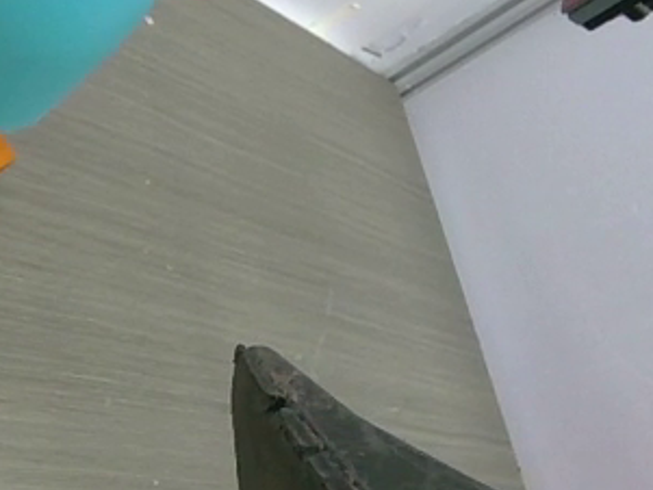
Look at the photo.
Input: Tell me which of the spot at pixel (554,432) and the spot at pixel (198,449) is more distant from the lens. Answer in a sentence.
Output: The spot at pixel (554,432) is farther.
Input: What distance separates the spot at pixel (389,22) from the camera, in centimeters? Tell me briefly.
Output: Depth: 101.3 centimetres.
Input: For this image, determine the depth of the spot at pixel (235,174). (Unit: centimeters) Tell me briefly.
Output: Roughly 71.9 centimetres.
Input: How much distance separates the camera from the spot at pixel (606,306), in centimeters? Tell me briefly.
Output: About 90.2 centimetres.
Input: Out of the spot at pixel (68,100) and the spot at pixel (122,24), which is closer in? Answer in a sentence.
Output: The spot at pixel (122,24) is the nearer one.
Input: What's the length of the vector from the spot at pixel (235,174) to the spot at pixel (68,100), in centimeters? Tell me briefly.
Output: approx 16.3 centimetres
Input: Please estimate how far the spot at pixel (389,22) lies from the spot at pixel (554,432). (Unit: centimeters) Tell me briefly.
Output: Looks like 43.5 centimetres.
